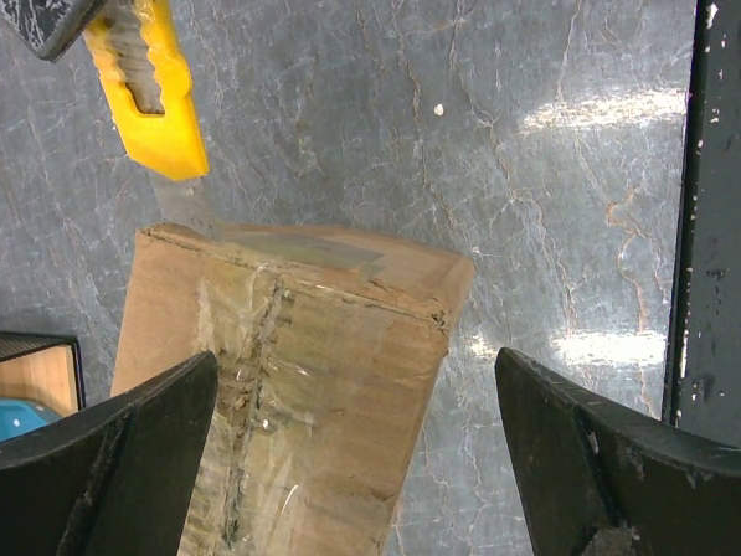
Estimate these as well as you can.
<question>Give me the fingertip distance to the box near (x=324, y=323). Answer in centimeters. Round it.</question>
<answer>2 cm</answer>
